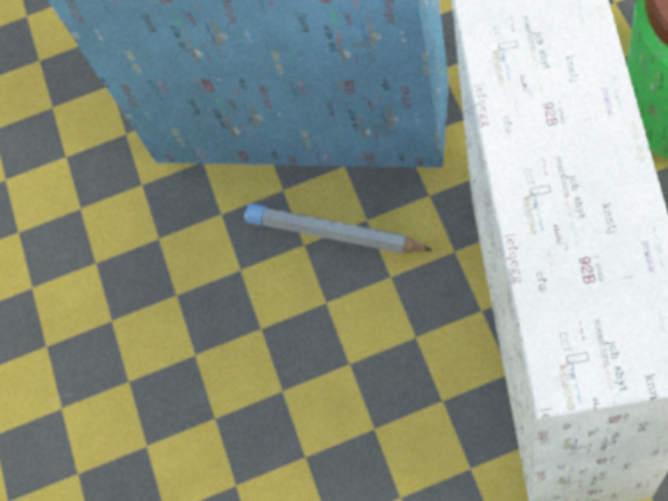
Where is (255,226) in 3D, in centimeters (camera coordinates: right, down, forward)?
(-4.3, -1.3, 57.9)

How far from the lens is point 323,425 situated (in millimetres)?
526

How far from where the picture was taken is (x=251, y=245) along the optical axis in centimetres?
57.5

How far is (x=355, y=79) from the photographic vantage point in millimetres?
503

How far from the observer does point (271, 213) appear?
1.869 feet

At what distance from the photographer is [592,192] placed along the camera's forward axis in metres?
0.354

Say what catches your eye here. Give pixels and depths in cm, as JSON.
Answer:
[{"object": "pencil", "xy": [333, 230], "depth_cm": 55.9}]

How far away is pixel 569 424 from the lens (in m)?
0.337

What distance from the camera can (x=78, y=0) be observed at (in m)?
0.470

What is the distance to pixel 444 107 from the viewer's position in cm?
57.4

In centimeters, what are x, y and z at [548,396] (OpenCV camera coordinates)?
(6.9, 4.7, 32.7)
